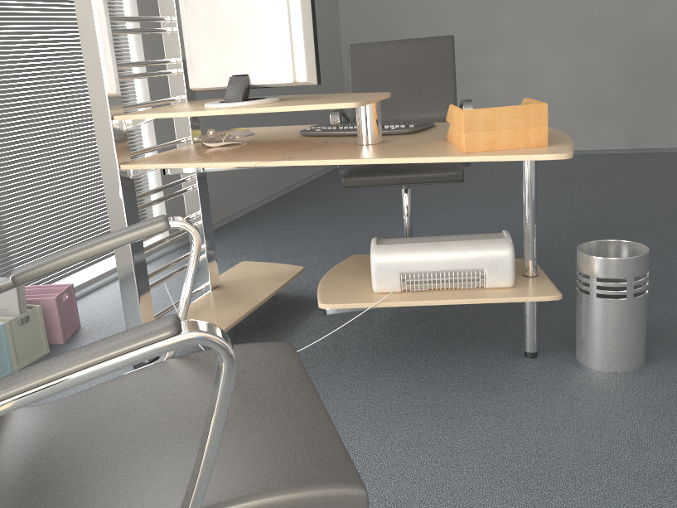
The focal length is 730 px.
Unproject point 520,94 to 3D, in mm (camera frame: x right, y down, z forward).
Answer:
(1539, -1353, 6268)

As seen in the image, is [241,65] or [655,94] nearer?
[241,65]

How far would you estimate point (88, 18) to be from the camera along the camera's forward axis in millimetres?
2251

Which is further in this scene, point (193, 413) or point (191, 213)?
point (191, 213)

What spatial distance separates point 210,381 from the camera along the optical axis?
3.81 ft

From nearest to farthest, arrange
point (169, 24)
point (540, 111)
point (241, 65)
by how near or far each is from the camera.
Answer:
point (540, 111) < point (241, 65) < point (169, 24)

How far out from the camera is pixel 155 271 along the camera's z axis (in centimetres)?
263

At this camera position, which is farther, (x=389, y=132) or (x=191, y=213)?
(x=191, y=213)

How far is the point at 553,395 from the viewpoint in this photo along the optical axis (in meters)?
2.19

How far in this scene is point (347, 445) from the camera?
200 cm

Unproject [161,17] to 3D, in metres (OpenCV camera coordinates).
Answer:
(-0.64, -0.85, 2.62)

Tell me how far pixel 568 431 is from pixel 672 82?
472 cm

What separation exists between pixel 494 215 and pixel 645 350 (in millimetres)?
2116

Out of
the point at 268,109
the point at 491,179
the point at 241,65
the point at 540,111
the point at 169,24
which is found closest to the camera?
the point at 540,111

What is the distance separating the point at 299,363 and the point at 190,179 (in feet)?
5.69

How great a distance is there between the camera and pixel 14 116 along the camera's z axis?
314cm

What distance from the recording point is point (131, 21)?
2455mm

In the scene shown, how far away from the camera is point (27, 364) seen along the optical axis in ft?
8.84

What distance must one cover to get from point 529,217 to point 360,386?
2.46ft

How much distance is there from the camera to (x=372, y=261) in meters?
2.27

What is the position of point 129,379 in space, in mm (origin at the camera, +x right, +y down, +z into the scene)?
(-355, 213, 1240)

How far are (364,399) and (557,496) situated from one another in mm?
685

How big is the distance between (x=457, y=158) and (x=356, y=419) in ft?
2.61
